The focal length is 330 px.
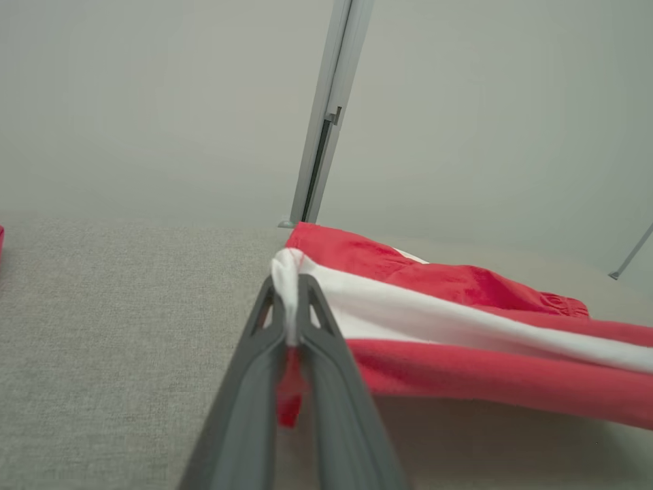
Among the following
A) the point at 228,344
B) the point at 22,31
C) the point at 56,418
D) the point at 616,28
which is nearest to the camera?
the point at 56,418

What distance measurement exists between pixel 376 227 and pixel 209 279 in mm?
584

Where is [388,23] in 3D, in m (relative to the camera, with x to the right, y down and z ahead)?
(0.113, -0.404, 0.628)

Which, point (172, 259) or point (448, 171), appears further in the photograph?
point (448, 171)

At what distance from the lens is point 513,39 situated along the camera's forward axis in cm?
70.0

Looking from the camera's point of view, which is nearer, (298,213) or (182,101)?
(182,101)

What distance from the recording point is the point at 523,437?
0.737ft

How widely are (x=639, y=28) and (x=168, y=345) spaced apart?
109.3 centimetres

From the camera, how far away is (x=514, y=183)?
0.880 metres

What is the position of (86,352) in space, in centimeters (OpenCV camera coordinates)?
(-15.2, 6.8, 19.5)

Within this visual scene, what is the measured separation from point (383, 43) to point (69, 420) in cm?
71.5

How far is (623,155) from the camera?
92.1cm

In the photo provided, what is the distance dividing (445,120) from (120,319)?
73.3 cm

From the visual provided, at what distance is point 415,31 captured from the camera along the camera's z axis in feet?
2.120

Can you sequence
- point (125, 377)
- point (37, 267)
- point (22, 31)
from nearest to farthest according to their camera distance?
point (125, 377)
point (37, 267)
point (22, 31)

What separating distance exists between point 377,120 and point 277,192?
0.258m

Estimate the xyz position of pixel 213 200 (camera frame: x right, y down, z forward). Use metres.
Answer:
(-0.245, -0.097, 0.714)

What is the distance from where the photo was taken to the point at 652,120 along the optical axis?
34.88 inches

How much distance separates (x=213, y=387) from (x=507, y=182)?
0.887m

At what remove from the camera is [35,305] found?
21.9 centimetres

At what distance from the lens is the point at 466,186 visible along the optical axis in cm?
84.6

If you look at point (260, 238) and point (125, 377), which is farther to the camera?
point (260, 238)

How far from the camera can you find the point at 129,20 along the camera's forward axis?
526 millimetres
